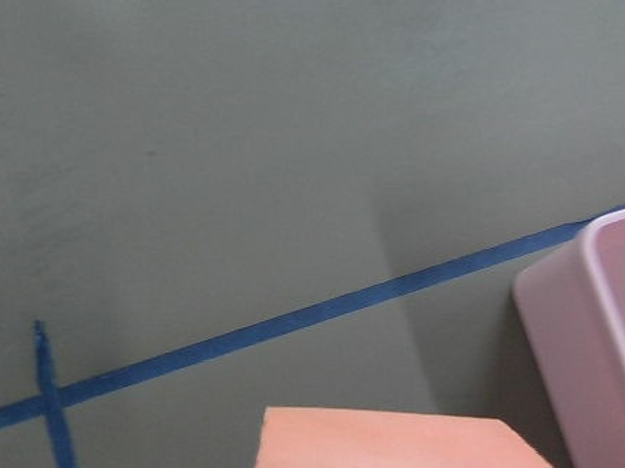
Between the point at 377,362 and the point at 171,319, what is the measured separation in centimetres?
11.0

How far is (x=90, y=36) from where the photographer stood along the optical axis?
0.372 meters

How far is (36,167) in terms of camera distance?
353 mm

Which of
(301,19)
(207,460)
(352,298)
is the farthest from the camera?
(301,19)

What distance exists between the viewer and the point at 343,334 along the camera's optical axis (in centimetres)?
35.2

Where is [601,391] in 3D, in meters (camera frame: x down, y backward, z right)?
(0.071, -0.290, 0.129)

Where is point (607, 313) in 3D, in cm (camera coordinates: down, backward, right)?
(3.3, -26.6, 12.1)

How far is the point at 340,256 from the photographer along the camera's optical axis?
1.184 feet

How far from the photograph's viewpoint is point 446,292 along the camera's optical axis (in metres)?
0.363

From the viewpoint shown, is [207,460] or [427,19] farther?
[427,19]

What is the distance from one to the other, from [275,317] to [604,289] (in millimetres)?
163

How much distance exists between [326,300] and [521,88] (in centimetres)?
17.7

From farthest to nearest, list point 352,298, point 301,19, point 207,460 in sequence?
point 301,19 → point 352,298 → point 207,460

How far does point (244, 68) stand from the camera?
378 mm

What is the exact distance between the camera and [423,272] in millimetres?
364

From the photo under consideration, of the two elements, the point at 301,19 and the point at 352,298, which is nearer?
the point at 352,298

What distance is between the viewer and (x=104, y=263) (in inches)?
13.63

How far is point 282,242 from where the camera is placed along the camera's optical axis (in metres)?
0.359

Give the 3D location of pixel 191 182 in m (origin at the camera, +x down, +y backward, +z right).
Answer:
(-0.028, -0.360, -0.065)

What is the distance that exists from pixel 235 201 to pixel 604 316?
0.194m

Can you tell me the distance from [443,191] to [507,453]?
0.239 m

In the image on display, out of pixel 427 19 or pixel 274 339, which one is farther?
pixel 427 19

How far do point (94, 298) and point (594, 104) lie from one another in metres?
0.311
